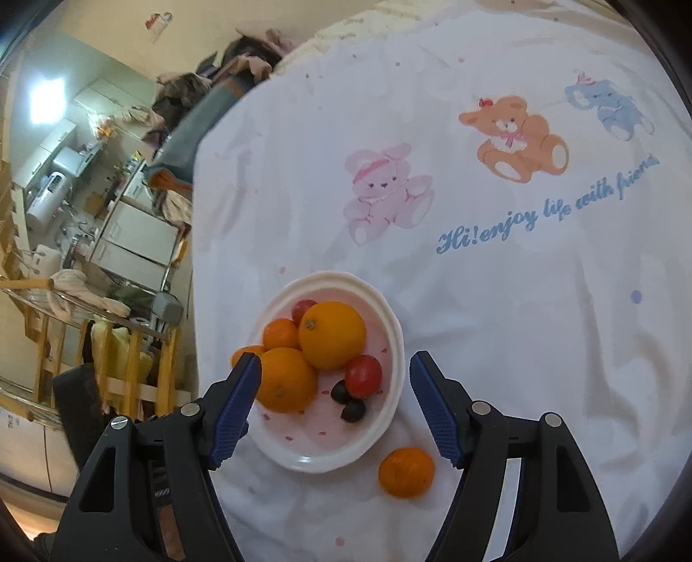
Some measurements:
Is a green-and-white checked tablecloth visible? no
what is distance of pixel x=466, y=366 to the camera
Report lengths in inches. Roughly is fine. Reply in plain English. It's 7 inches away.
Point to the tablecloth, then give the depth in inches. x=519, y=302, 6 inches
